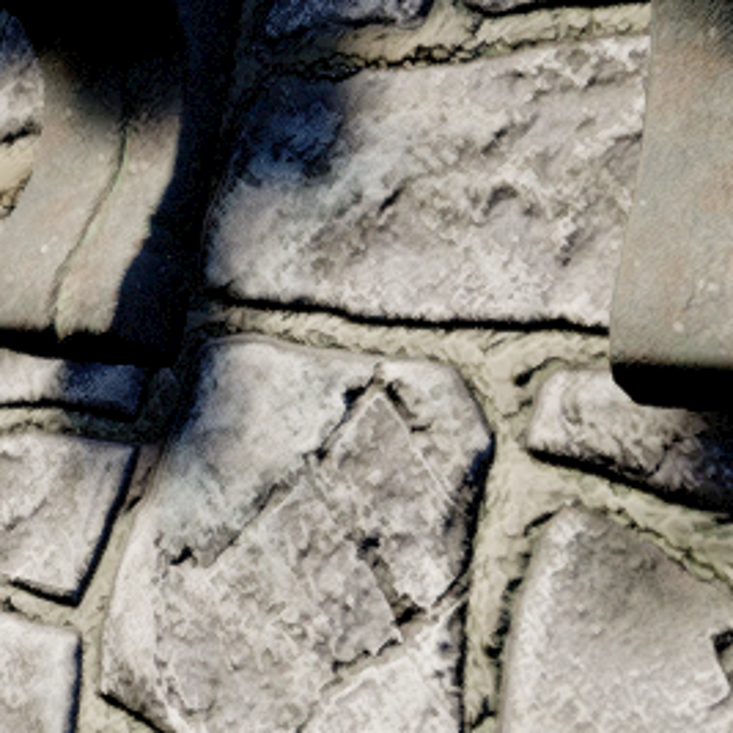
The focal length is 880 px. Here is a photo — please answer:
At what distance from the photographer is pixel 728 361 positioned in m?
0.86

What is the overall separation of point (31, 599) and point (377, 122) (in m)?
0.93

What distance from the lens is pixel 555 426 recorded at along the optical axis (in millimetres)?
1083

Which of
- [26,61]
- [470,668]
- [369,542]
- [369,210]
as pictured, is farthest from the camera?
[26,61]

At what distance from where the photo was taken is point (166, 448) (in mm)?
1339

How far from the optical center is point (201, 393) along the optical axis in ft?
4.36

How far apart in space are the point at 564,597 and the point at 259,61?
94cm

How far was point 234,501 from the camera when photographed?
4.15 ft

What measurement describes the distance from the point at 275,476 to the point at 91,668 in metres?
0.42

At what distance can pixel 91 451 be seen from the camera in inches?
55.3

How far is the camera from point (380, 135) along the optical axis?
1.28 meters

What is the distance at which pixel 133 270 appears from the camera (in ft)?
4.12

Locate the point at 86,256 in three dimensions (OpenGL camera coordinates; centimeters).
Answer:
(-42, 17, -129)

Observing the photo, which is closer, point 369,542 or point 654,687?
point 654,687

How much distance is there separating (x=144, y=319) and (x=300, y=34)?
52cm

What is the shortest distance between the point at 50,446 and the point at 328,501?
0.54m

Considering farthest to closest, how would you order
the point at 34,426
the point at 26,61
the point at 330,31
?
the point at 26,61, the point at 34,426, the point at 330,31

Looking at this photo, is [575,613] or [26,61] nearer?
[575,613]

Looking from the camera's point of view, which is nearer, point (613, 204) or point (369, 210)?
point (613, 204)

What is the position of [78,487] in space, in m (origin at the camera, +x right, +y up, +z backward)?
(-0.47, -0.19, -1.40)

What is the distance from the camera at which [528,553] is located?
1070mm

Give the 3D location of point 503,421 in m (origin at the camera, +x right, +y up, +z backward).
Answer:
(0.17, -0.07, -1.11)

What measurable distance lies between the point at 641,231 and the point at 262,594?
686 millimetres
